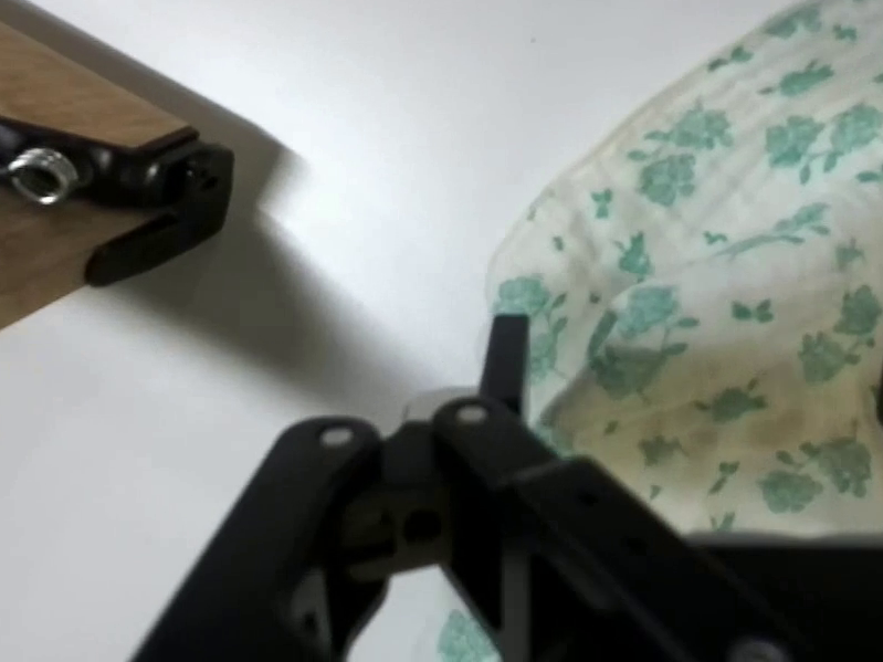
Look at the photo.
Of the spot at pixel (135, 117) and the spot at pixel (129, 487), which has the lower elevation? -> the spot at pixel (129, 487)
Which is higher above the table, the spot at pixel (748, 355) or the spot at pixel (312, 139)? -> the spot at pixel (748, 355)
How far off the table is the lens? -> 20.2 centimetres
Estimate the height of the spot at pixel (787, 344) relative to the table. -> 2.4 centimetres
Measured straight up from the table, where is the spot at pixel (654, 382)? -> 3.6 centimetres
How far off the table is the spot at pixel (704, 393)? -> 3.0 centimetres
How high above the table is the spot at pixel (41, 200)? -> 4.4 centimetres
